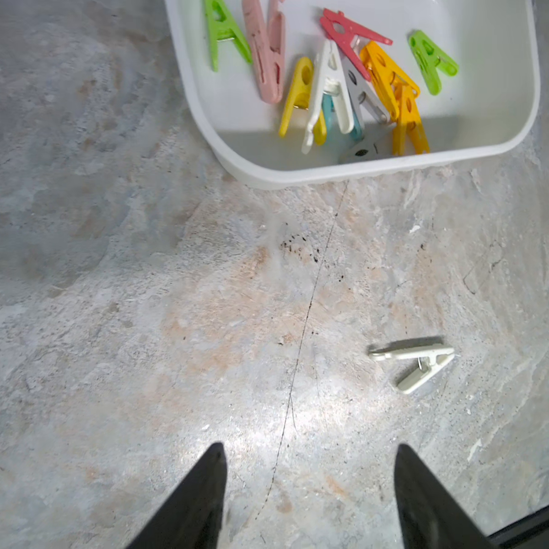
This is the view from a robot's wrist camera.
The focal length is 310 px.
In this wrist-cam shot, is the storage box at (352,174) on the left or the right side of the fingers?
Answer:
Right
How far should I advance the hand so its fingertips are level with the white clothespin at (414,352)?
Answer:
14.1 cm
Lateral offset, tool tip to the white clothespin at (414,352)?
Answer:
Right by 8.7 cm
In the gripper's own coordinates, how far up or down is the storage box at (352,174) from its approach axis?
Answer:
Up by 5.8 cm
What is the remaining forward travel for the fingers to reach the storage box at (352,174)?
Answer:
12.8 cm
